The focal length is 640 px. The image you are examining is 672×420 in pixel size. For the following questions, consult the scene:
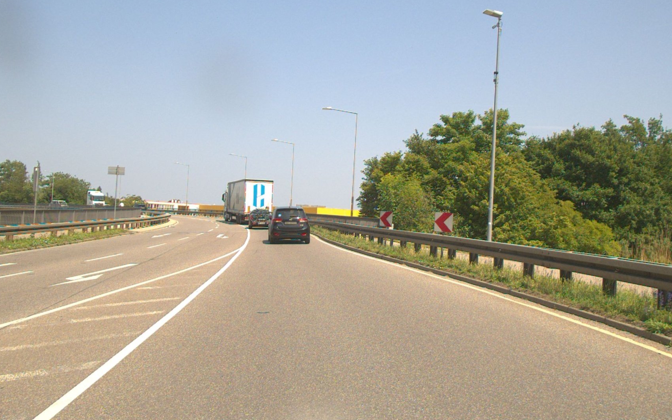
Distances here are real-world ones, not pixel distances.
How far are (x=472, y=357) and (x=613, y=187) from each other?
3868 centimetres

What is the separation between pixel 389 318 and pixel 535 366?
2.97 meters

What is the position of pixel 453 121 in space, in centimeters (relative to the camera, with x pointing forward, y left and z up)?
(4768, -884, 632)

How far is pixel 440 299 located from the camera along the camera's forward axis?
35.7 feet

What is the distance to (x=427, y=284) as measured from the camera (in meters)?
13.3

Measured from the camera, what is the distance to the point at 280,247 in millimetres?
25384

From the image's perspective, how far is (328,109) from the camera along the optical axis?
47.5m

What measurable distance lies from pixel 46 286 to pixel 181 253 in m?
9.27

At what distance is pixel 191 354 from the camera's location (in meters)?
6.75

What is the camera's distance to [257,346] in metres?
7.05

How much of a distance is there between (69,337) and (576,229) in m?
30.5

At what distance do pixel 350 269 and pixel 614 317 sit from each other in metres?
8.31

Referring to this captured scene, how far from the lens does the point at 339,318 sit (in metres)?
8.99

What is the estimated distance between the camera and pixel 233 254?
2181 cm

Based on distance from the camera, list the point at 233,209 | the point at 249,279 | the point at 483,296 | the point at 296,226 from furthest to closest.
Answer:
the point at 233,209
the point at 296,226
the point at 249,279
the point at 483,296

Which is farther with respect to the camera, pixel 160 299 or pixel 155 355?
pixel 160 299

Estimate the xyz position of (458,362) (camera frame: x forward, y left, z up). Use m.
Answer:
(6.50, -1.24, -1.48)

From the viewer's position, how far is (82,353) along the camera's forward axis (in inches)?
262

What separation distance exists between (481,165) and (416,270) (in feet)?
70.2

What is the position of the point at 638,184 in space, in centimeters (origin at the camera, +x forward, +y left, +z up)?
(4120, -1955, 157)

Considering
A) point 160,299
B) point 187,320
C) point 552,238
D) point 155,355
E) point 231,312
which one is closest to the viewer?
point 155,355

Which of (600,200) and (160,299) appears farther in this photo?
(600,200)

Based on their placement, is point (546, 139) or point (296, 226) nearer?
point (296, 226)
